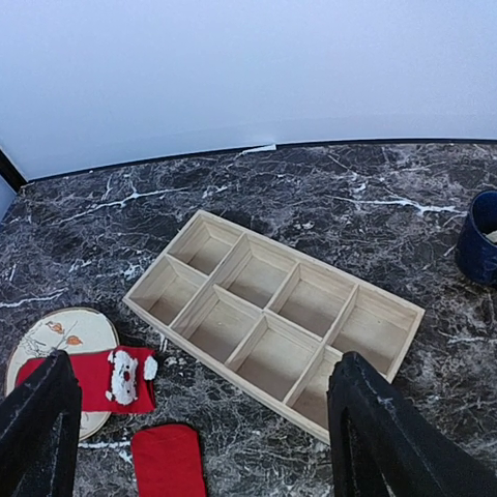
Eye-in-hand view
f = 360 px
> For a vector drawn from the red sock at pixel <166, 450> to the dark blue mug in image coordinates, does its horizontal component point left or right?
right
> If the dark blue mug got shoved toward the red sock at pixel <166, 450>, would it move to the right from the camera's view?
no
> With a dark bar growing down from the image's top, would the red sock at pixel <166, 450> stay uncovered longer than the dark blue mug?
yes
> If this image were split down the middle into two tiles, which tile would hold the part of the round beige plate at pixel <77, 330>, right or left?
left
